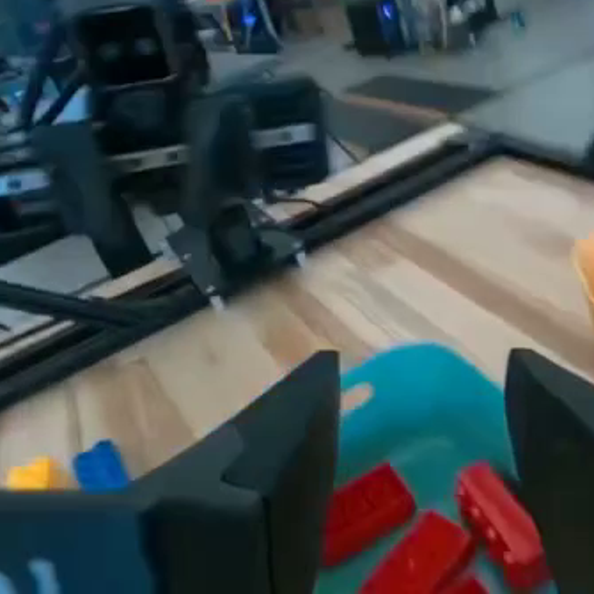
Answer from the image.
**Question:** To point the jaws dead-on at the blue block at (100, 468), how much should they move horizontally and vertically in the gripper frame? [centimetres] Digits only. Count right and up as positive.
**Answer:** -21.6, -23.4

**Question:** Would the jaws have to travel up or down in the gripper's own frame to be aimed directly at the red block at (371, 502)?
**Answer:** down

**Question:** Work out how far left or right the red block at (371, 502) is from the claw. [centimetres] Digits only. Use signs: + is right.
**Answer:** -1.0

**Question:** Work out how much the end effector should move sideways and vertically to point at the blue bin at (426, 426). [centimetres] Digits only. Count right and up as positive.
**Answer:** +2.8, -17.5

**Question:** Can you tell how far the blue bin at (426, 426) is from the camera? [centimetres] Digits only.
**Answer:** 38.9

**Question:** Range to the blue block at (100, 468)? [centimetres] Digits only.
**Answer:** 43.5

